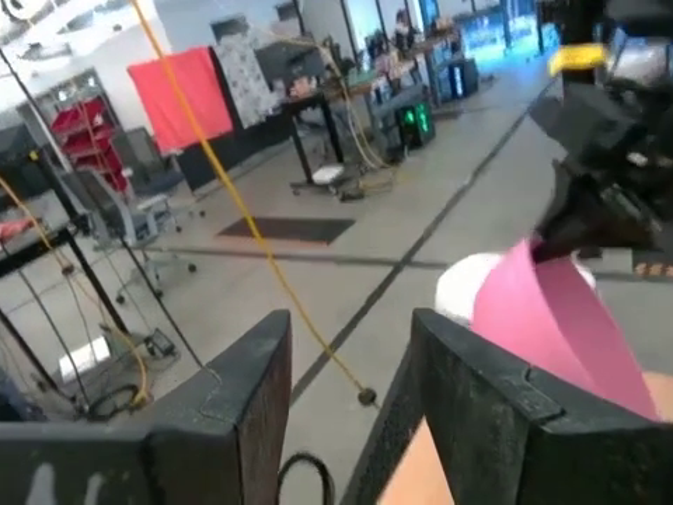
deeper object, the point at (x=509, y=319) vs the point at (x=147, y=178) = point at (x=147, y=178)
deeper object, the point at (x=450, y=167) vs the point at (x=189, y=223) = point at (x=189, y=223)
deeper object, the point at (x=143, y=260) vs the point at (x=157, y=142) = point at (x=157, y=142)
